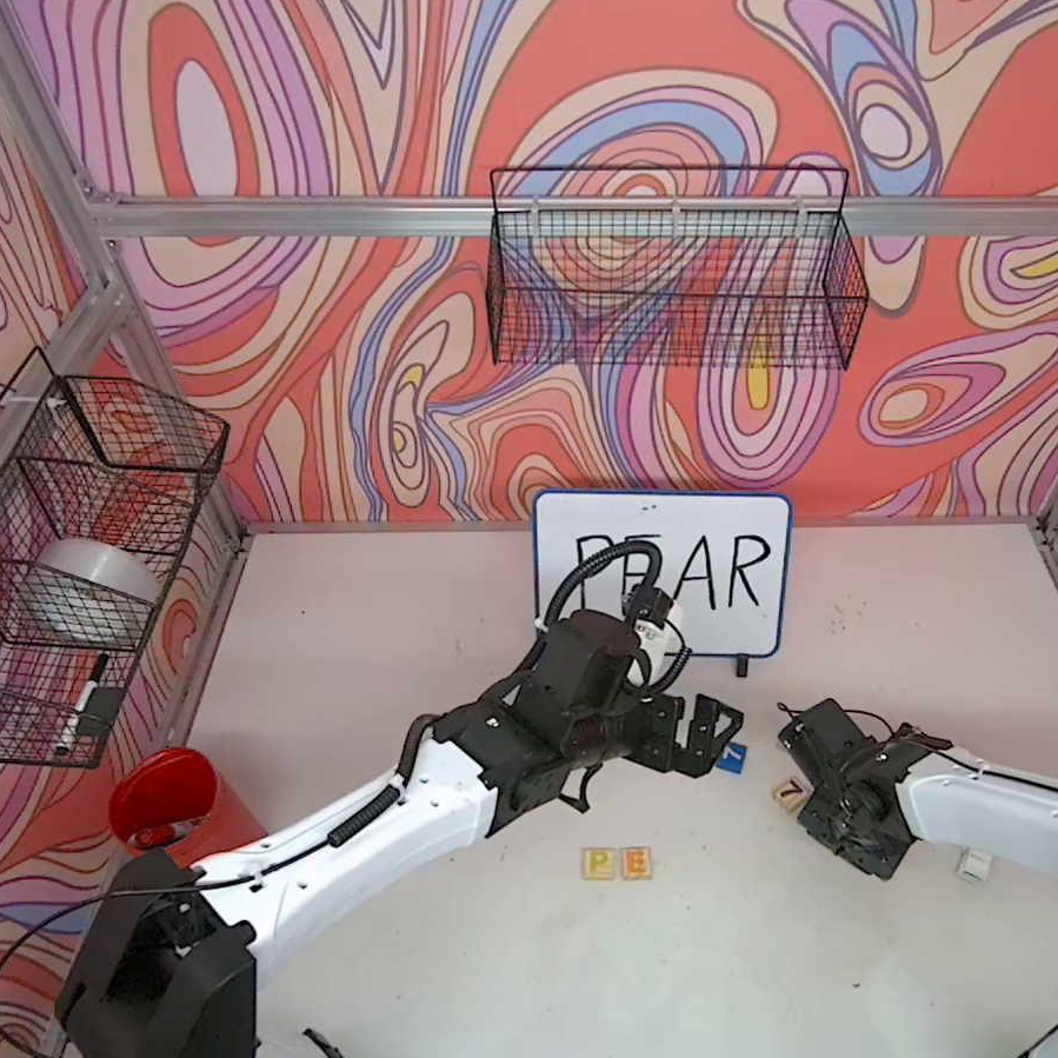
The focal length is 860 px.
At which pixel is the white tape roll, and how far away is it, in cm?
(84, 587), 70.6 cm
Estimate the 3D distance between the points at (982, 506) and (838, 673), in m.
0.396
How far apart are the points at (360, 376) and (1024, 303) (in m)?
0.808
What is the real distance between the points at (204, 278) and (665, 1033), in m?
0.945
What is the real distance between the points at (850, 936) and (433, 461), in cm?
78.6
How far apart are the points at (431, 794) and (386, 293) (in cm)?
68.4
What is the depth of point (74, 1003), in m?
0.450
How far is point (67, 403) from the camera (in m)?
0.838
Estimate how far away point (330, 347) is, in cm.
105.1
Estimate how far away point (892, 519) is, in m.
1.271
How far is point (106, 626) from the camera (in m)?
0.749
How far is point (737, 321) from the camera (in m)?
1.032
